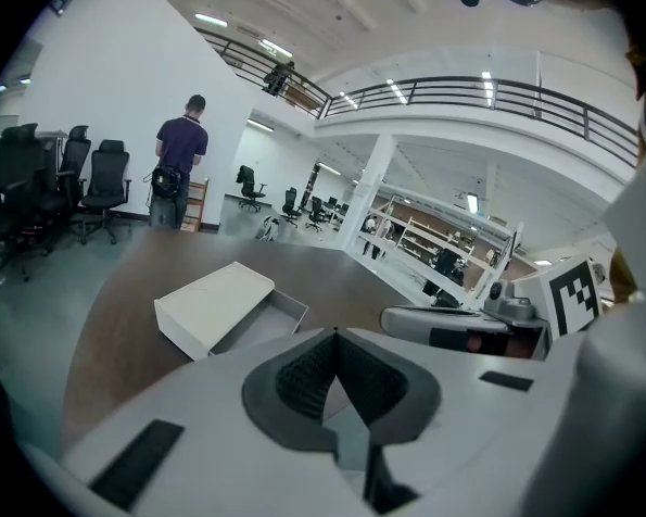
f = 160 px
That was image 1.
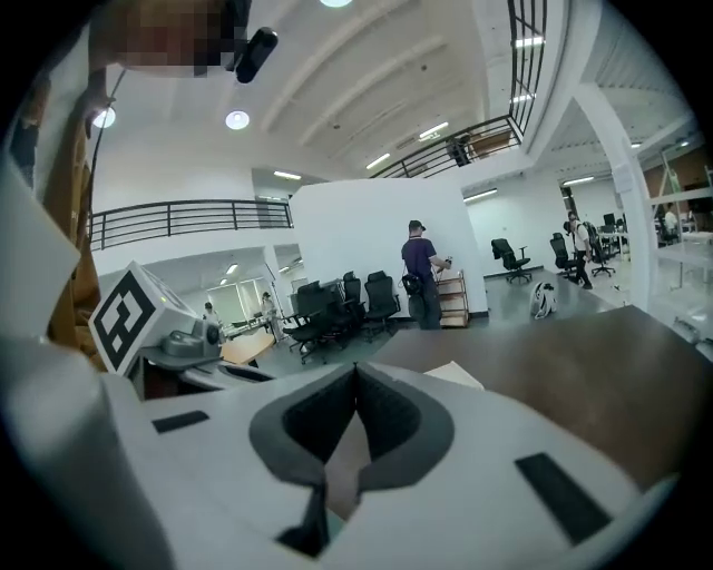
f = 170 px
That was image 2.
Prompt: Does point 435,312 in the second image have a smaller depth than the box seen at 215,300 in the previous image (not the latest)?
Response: no

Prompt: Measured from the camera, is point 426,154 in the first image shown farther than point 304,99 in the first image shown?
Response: no

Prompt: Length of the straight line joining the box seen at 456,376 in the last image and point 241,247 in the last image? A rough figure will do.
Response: approximately 437 cm

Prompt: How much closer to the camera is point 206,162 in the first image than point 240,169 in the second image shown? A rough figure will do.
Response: 183 cm

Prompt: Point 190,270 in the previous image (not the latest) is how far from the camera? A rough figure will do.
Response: approximately 45 cm

